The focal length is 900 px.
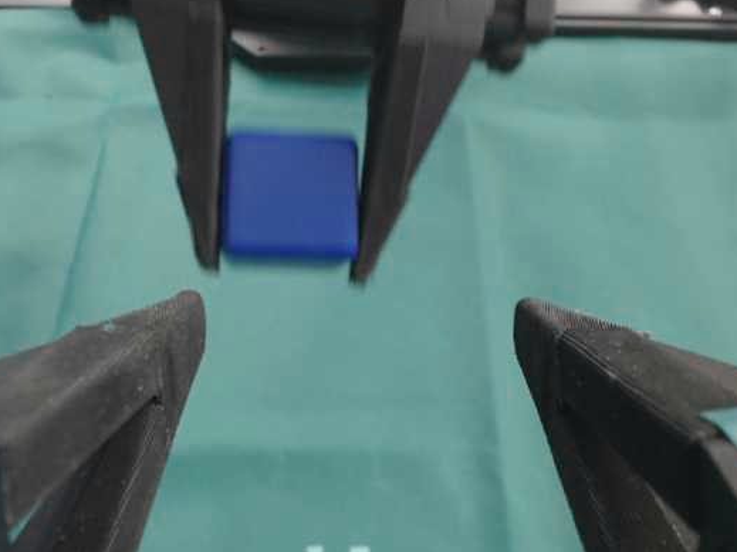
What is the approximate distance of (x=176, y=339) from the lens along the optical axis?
0.145 meters

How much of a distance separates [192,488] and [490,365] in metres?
0.168

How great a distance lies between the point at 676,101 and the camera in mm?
630

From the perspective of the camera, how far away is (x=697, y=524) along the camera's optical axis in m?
0.099

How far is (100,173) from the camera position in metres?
0.563

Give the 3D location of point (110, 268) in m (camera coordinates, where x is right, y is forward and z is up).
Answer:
(-0.148, 0.516, 0.004)

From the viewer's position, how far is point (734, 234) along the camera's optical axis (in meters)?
0.554

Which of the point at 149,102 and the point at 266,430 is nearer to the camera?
the point at 266,430

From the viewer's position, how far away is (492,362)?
0.487 metres

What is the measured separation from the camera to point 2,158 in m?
0.568

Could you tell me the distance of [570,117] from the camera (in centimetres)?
61.5

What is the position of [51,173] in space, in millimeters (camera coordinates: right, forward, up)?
(-198, 561, 64)

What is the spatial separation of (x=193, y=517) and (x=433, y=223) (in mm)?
228

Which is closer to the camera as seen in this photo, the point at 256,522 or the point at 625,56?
the point at 256,522

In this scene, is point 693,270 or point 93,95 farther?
point 93,95

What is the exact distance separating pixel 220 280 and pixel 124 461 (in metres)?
0.384

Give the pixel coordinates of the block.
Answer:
(288,196)

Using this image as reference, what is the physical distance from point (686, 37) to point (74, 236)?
1.508 feet
